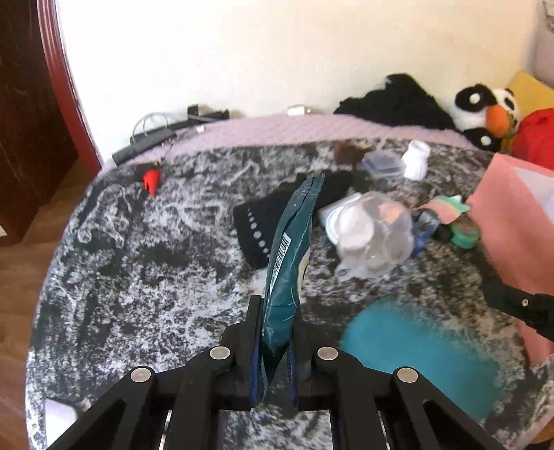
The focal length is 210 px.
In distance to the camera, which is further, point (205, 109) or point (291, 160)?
point (205, 109)

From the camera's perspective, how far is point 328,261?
11.72 inches

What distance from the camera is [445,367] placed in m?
0.192

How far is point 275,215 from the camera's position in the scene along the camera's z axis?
300 millimetres

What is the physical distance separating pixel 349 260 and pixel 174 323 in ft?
0.744

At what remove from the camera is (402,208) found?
0.956 ft

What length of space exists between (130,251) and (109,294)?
75 mm

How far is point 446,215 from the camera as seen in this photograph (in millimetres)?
319

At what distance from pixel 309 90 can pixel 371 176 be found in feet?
1.254

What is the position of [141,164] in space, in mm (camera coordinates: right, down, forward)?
(-303, -148, 467)

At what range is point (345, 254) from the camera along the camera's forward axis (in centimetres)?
28.9

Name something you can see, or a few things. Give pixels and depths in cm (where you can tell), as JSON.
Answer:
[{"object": "mottled tabletop", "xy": [138, 277], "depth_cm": 28.2}, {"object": "marbled tabletop", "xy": [138, 260], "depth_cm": 30.0}, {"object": "clear plastic container", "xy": [375, 235]}]

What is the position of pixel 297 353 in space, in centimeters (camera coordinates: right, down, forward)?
(0.8, 4.4, 7.7)

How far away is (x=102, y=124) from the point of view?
61.2 centimetres

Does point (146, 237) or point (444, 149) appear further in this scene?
point (444, 149)

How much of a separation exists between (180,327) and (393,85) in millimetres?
809

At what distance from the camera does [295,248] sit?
0.089 meters
